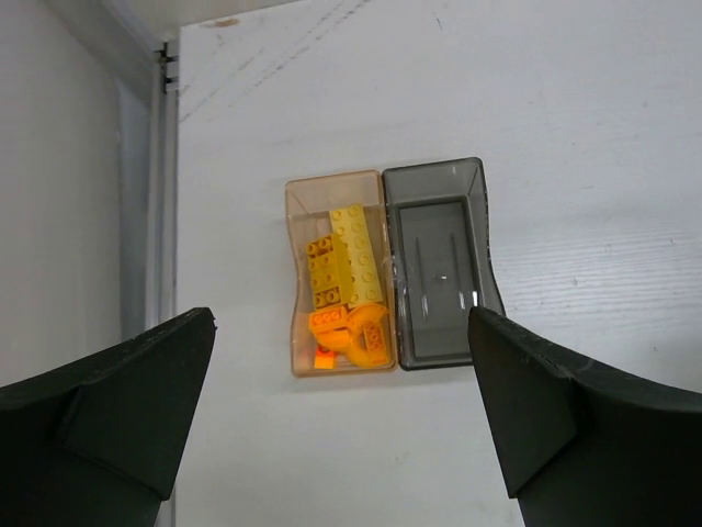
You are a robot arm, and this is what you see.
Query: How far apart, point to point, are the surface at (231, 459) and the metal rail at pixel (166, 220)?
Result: 25.3 cm
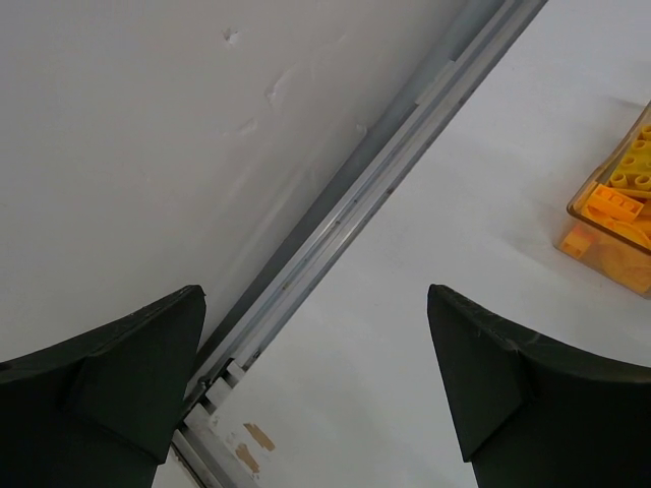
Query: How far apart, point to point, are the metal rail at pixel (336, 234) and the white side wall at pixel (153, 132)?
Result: 19.1 cm
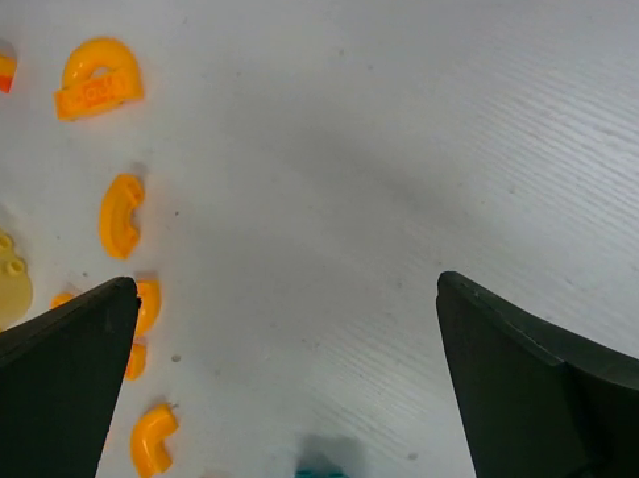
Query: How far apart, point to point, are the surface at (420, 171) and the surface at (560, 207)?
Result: 5.9 cm
